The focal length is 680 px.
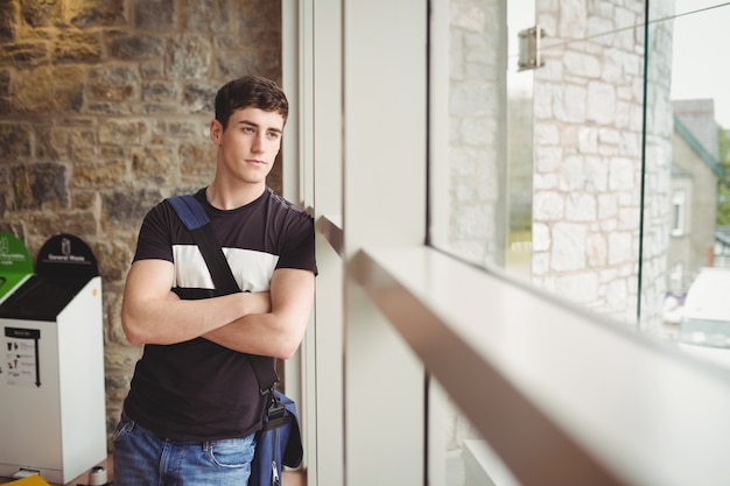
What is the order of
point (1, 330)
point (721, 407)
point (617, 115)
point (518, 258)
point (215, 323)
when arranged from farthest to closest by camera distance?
point (1, 330) > point (215, 323) > point (518, 258) > point (617, 115) > point (721, 407)

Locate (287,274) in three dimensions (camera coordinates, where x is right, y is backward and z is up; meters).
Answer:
(-0.22, -1.94, -0.09)

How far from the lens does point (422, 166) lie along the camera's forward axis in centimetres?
111

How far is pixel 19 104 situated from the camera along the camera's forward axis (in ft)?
13.9

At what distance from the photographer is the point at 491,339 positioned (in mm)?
450

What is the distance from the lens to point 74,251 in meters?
4.21

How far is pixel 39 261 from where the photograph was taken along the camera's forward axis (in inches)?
168

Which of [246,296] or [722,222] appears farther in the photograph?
[246,296]

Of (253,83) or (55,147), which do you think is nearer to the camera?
(253,83)

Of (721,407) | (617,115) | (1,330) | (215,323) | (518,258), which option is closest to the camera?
(721,407)

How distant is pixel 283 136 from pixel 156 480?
2.24 m

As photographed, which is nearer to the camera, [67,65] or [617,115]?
[617,115]

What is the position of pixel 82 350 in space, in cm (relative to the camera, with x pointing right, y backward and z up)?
(-167, -403, -64)

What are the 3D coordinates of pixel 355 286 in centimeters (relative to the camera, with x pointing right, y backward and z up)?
(-2, -113, -7)

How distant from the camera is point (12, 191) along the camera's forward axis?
428 centimetres

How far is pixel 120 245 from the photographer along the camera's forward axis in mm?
4227

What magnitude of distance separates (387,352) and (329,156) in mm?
1299

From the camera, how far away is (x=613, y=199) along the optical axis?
50cm

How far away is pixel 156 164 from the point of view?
13.8 ft

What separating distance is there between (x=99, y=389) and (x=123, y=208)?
3.70 ft

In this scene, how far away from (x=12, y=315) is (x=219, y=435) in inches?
100

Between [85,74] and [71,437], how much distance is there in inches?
85.7

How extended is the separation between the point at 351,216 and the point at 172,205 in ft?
3.60
